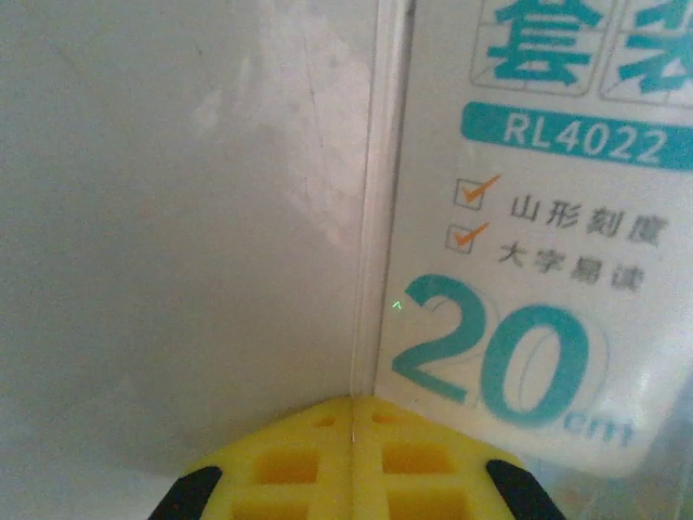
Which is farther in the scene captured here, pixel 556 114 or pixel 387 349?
pixel 387 349

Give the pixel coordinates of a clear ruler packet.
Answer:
(541,217)

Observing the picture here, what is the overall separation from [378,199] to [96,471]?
0.215ft

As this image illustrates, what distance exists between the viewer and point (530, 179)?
6.0cm

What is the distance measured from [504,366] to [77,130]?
0.229 ft

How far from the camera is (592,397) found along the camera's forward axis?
0.069 metres

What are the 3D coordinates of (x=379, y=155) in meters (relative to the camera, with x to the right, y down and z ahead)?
(0.005, -0.015, 0.064)

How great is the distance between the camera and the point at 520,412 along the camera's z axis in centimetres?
7.3

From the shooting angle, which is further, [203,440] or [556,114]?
[203,440]

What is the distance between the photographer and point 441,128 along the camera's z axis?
61mm

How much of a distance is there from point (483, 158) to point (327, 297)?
3.3 centimetres

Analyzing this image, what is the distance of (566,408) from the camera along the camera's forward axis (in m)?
0.070

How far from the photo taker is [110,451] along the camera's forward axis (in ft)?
0.231

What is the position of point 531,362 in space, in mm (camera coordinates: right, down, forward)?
(30, 17, 69)

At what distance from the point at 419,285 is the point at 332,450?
3.0cm

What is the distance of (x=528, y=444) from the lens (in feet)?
0.245

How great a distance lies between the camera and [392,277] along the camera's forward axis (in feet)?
0.238
